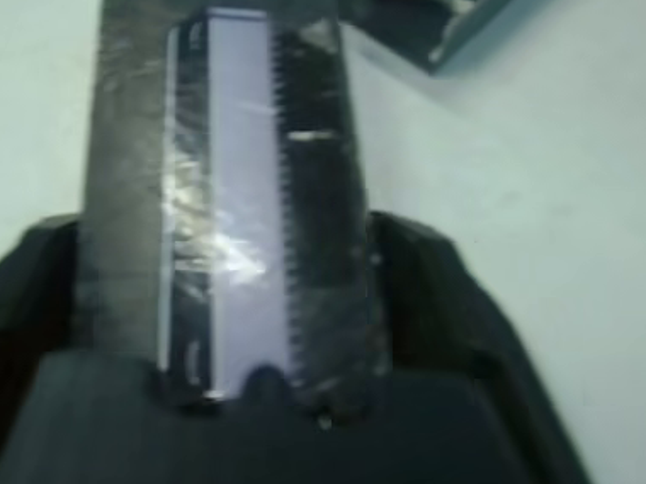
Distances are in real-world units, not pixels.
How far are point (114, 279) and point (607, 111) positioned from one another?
13.1cm

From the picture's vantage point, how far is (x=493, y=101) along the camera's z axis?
0.143 m

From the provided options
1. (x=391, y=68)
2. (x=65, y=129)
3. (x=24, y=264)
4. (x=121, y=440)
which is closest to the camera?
(x=121, y=440)

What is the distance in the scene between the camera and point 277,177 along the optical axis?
94mm

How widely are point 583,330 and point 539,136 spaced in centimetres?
5.0

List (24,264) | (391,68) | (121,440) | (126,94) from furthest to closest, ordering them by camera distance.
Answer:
(391,68) → (126,94) → (24,264) → (121,440)

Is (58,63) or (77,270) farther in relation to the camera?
(58,63)

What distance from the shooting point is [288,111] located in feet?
0.329

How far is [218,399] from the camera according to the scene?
0.251ft

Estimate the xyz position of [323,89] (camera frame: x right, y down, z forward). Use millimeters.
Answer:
(0, -30, 104)

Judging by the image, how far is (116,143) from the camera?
0.303ft

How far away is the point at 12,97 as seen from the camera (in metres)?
0.126

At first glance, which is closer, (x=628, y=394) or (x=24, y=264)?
(x=24, y=264)

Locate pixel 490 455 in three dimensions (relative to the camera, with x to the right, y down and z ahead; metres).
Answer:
(0.017, 0.022, 0.053)

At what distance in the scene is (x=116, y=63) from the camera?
0.327 ft

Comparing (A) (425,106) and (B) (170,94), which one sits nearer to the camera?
(B) (170,94)

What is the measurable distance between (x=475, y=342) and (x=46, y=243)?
72 millimetres

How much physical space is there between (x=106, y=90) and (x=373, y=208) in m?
0.066

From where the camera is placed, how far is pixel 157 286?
82 mm

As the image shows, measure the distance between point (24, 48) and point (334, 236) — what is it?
0.110 metres

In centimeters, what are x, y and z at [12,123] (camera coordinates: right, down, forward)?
(-8.1, -3.2, 12.2)

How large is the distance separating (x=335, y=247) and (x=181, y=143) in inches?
1.39

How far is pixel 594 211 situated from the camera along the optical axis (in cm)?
13.2
